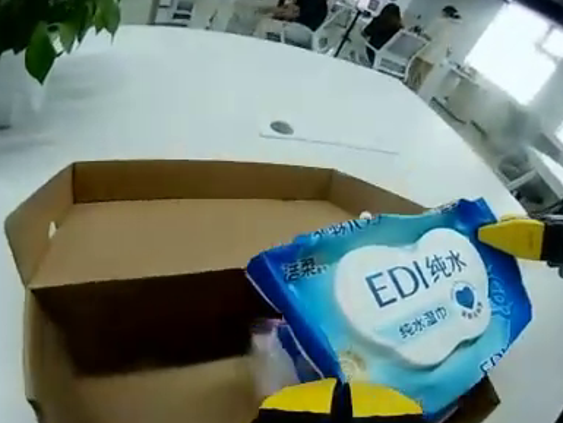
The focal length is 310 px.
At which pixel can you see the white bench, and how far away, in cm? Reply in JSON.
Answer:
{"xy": [225, 104], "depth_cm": 51.0}

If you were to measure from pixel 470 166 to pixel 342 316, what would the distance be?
77.5 centimetres

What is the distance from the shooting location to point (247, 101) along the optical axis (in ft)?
1.78

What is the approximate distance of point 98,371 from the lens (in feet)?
0.59

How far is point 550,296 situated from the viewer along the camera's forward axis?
424 millimetres

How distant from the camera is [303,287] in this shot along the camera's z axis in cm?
13.5

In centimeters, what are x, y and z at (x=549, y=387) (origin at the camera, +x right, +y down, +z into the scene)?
(37.9, 25.6, 26.5)

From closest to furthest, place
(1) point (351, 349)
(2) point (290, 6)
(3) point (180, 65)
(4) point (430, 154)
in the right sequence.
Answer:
1. (1) point (351, 349)
2. (3) point (180, 65)
3. (4) point (430, 154)
4. (2) point (290, 6)

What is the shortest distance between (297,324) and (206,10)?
2.83 meters

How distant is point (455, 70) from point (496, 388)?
4259 mm

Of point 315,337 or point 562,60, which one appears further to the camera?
point 562,60

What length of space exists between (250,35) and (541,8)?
13.970 feet

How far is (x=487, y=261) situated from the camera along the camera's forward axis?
0.553 feet

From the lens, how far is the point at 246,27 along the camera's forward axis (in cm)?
249.6

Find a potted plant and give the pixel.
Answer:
[24, 5]

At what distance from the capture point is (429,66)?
296.4 cm

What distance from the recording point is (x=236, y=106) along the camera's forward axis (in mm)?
518

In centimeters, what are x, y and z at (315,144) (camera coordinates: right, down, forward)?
(5.3, -11.2, 50.2)

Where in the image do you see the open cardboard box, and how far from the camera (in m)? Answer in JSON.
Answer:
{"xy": [138, 296], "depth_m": 0.168}

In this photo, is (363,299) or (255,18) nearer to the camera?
(363,299)
